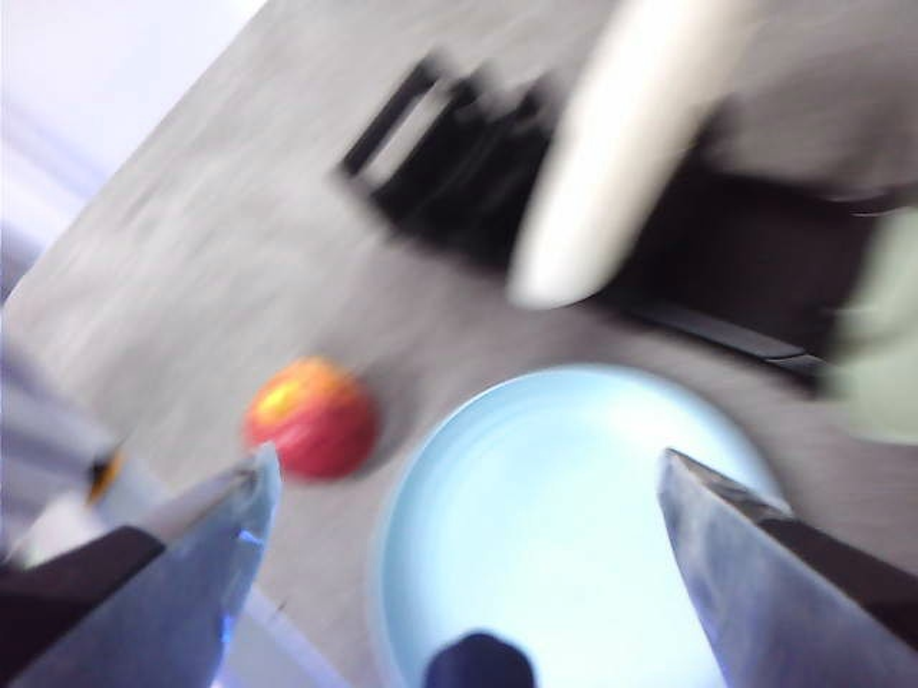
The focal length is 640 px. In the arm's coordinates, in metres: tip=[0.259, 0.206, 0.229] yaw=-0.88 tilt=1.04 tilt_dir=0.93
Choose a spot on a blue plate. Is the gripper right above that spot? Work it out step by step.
Blue plate: at (558, 515)
Spot straight below the gripper: (635, 655)
Error right in the image ≈ -0.029 m
Error up in the image ≈ 0.068 m
Image right, in the arm's axes = (cos(yaw), sin(yaw)) = (cos(-0.88), sin(-0.88)) = (0.637, -0.771)
Image up, in the arm's axes = (-sin(yaw), cos(yaw)) = (0.771, 0.637)
Move = error right × image right + error up × image up = -0.029 × (0.637, -0.771) + 0.068 × (0.771, 0.637) = (0.034, 0.066) m
Target = tip + move = (0.259, 0.206) + (0.034, 0.066) = (0.293, 0.272) m
Length of the move = √(0.034² + 0.066²) = 0.074 m
Lined up (within 0.02 m)? 0.074 ≥ 0.02, so no
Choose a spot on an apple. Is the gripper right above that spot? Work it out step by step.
Apple: at (311, 419)
Spot straight below the gripper: (635, 655)
Error right in the image ≈ -0.160 m
Error up in the image ≈ 0.124 m
Image right, in the arm's axes = (cos(yaw), sin(yaw)) = (cos(-0.88), sin(-0.88)) = (0.637, -0.771)
Image up, in the arm's axes = (-sin(yaw), cos(yaw)) = (0.771, 0.637)
Move = error right × image right + error up × image up = -0.160 × (0.637, -0.771) + 0.124 × (0.771, 0.637) = (-0.006, 0.202) m
Target = tip + move = (0.259, 0.206) + (-0.006, 0.202) = (0.253, 0.408) m
Length of the move = √((-0.006)² + 0.202²) = 0.202 m
Lined up (within 0.02 m)? 0.202 ≥ 0.02, so no
